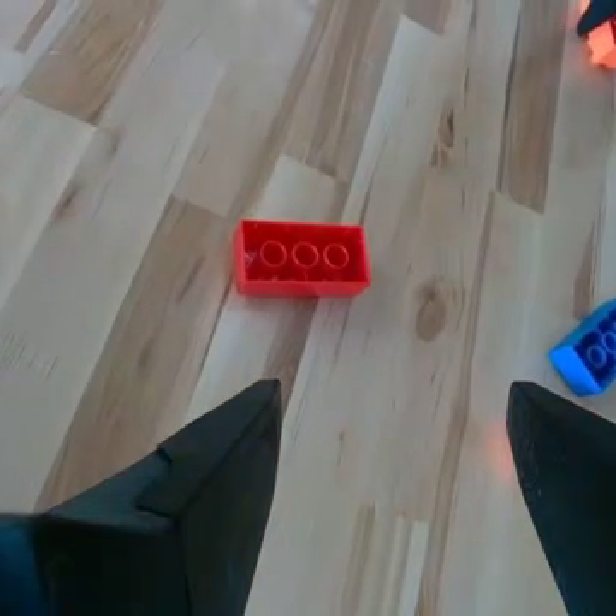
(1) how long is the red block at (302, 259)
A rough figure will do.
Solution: 66 millimetres.
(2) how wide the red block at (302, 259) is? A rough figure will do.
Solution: 36 millimetres.
